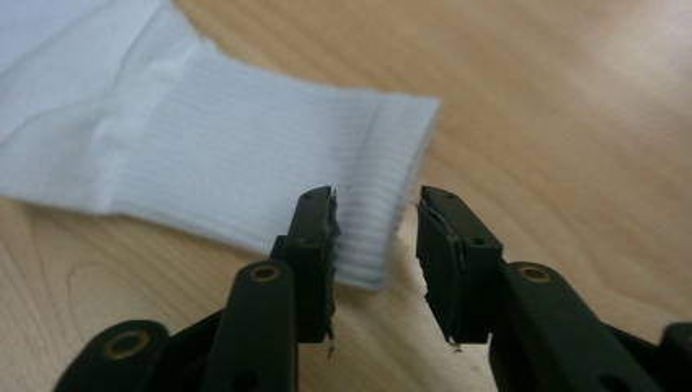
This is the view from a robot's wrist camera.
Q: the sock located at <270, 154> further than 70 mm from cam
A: yes
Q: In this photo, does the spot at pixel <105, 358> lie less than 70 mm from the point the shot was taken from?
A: yes
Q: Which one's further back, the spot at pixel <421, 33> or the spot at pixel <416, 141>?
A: The spot at pixel <421, 33>, I'd say.
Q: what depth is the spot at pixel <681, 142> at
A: It's 149 mm away.
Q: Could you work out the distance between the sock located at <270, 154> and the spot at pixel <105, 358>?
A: They're about 97 mm apart.
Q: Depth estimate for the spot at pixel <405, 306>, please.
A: It's 124 mm away.
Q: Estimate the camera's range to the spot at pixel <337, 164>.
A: Maybe 136 mm.
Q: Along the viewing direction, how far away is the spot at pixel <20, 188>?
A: Roughly 131 mm from the viewpoint.
